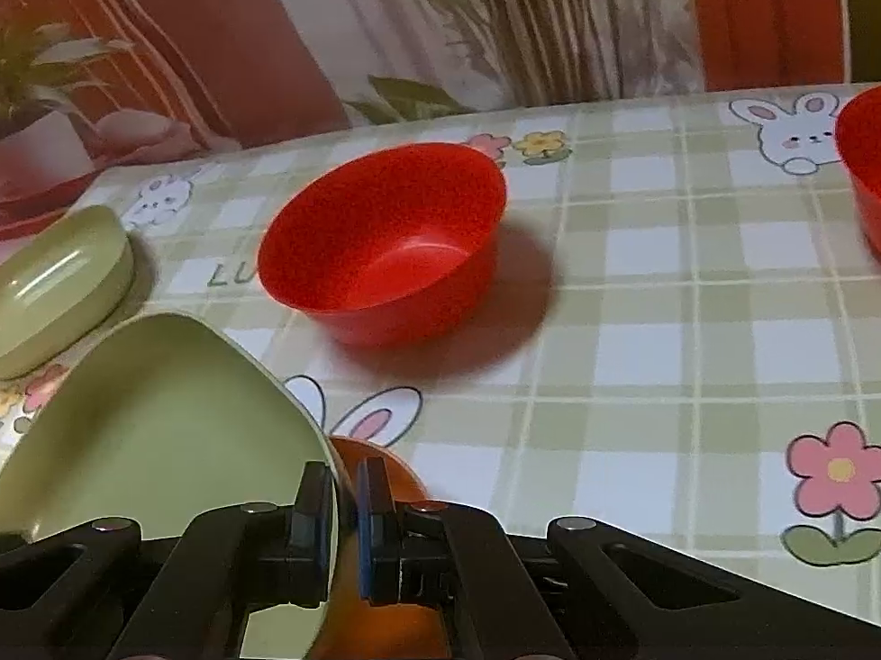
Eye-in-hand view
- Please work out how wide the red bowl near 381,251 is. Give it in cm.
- About 11.0 cm.
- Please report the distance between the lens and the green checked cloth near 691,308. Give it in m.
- About 0.255 m.
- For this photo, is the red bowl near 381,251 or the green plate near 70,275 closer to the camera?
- The red bowl.
